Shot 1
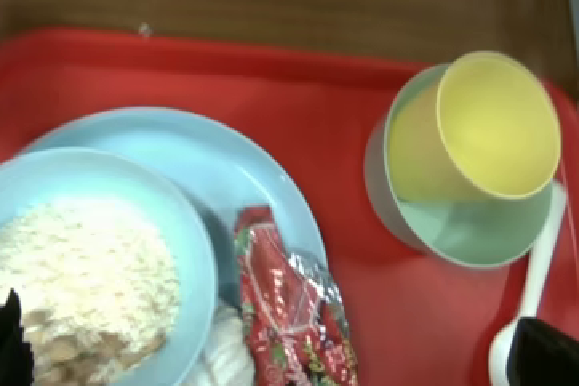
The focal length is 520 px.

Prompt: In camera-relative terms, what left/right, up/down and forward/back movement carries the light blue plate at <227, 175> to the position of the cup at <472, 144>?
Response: 0.128 meters to the right, then 0.016 meters up, then 0.028 meters back

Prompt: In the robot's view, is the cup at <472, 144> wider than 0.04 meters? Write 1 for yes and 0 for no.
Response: 1

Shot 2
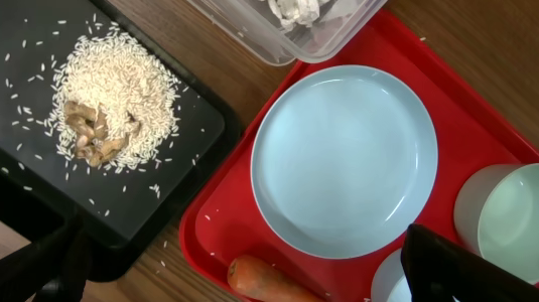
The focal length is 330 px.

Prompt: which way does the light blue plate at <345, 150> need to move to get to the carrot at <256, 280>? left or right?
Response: left

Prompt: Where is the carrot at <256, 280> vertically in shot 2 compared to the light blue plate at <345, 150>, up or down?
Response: down

